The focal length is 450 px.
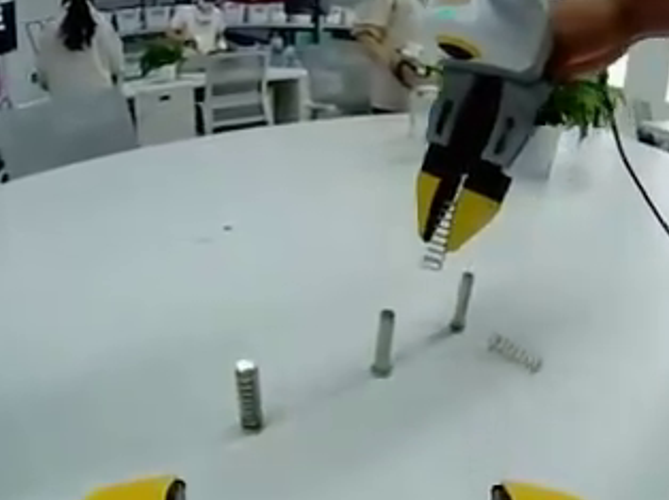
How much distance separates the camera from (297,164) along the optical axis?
89.8 centimetres

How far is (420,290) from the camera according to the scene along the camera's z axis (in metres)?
0.477

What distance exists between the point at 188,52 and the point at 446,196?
3993mm

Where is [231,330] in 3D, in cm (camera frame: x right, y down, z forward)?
(-9.6, 7.4, 40.5)

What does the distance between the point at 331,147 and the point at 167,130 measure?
2182 millimetres

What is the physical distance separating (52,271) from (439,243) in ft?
1.557

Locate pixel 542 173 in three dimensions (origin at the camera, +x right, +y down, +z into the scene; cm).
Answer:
(44.5, -17.1, 88.9)

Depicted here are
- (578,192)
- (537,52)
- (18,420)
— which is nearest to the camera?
(537,52)

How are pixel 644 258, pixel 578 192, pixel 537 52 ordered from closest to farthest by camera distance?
pixel 537 52, pixel 644 258, pixel 578 192

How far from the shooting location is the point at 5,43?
2.160 meters

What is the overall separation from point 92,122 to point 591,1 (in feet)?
4.390

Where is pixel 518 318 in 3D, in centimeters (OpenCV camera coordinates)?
(18.9, 6.8, 43.1)

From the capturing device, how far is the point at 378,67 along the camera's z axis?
5.702 feet

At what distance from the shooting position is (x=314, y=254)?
54.7cm

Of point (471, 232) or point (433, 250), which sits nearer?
point (471, 232)

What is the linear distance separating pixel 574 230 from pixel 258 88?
284.7cm

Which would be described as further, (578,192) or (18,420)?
(578,192)

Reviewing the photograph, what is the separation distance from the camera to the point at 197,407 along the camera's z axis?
0.316 metres

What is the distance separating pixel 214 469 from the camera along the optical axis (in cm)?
26.7

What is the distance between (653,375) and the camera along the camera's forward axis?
0.342 meters

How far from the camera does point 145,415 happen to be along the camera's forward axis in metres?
0.303

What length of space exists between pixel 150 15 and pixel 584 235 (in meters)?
5.605

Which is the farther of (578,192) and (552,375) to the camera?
(578,192)
